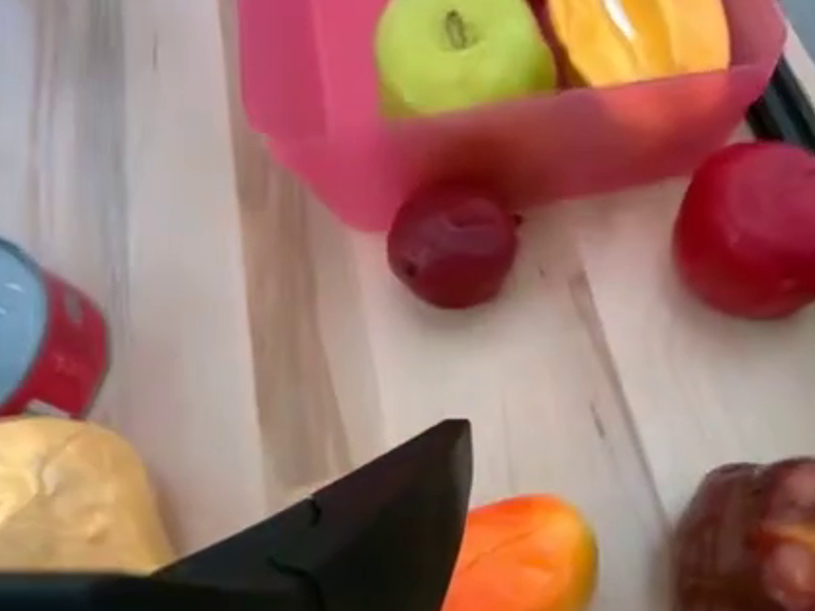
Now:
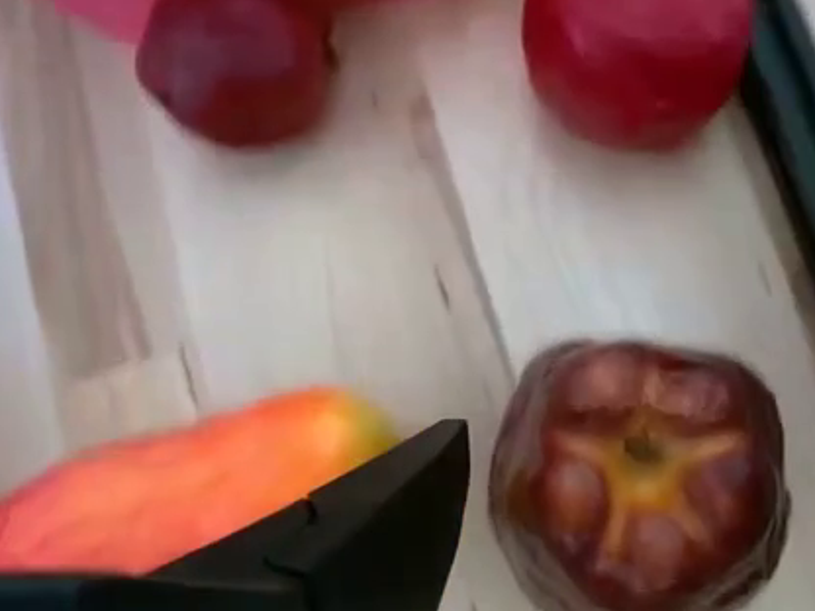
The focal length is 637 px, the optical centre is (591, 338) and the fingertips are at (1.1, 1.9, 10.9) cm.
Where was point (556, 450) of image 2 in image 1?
[774, 537]
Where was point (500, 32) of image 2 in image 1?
[642, 228]
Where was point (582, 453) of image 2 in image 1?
[798, 539]
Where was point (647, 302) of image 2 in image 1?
[767, 441]
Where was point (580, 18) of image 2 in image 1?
[732, 219]
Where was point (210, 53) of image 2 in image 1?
[449, 240]
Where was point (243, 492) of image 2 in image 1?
[495, 576]
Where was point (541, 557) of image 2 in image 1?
out of view
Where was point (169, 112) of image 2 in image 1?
[405, 282]
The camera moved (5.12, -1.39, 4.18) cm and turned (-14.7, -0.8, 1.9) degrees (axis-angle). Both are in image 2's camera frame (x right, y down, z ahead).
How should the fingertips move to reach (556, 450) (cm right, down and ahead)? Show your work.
Match in image 1: (774, 537)
Lens distortion: small
Corrected for the turn = (774, 537) rotated by (14.7, 0.8, -1.9) degrees = (779, 362)
Shift in x = 779 - 556 = 223 px
Pixels from centre = 779 - 591 = 188 px
Depth = (focal length · move right - pixels from centre · move ahead) / shift = (637 · 5.12 - 188 · 4.18) / 223 = (3261.44 - 785.84) / 223 = 2475.6 / 223 = 11.1 cm
Right of the camera = (x - centre x) · depth / focal length = (556 - 591) · 11.1 / 637 = -0.6 cm
Down from the camera = (y - centre y) · depth / focal length = (450 - 338) · 11.1 / 637 = 2.0 cm
Offset = (right, down, depth) - fingertips = (-0.6, 2.0, 11.1) - (1.1, 1.9, 10.9) = (-1.7, 0.1, 0.2) cm
Would the fingertips close on that exact spot? yes
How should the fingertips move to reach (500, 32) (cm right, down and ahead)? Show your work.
Match in image 1: (642, 228)
Lens distortion: small
Corrected for the turn = (642, 228) rotated by (14.7, 0.8, -1.9) degrees = (649, 45)
Shift in x = 649 - 500 = 149 px
Pixels from centre = 649 - 591 = 58 px
Depth = (focal length · move right - pixels from centre · move ahead) / shift = (637 · 5.12 - 58 · 4.18) / 149 = (3261.44 - 242.44) / 149 = 3019 / 149 = 20.3 cm
Right of the camera = (x - centre x) · depth / focal length = (500 - 591) · 20.3 / 637 = -2.9 cm
Down from the camera = (y - centre y) · depth / focal length = (32 - 338) · 20.3 / 637 = -9.8 cm
Offset = (right, down, depth) - fingertips = (-2.9, -9.8, 20.3) - (1.1, 1.9, 10.9) = (-4.0, -11.7, 9.4) cm
Would the fingertips close on that exact spot? no
